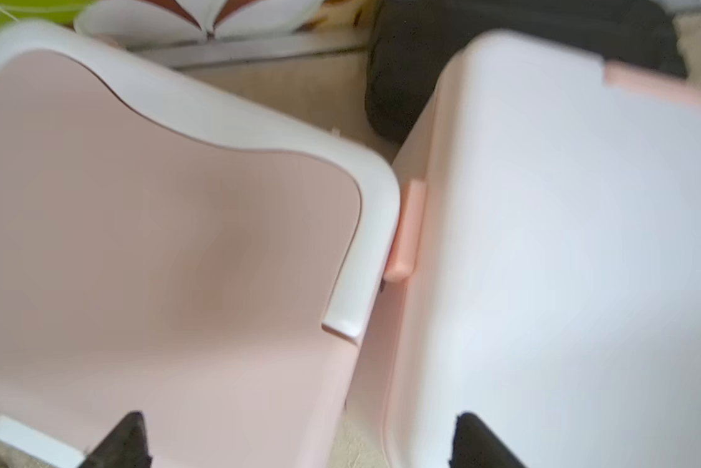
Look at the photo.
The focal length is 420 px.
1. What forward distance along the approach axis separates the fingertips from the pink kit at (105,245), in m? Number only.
0.082
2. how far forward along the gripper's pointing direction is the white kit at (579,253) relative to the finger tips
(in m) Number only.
0.091
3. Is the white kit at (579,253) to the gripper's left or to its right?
right
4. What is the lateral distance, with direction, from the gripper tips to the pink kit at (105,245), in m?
0.079 left
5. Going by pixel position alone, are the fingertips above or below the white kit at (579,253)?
below
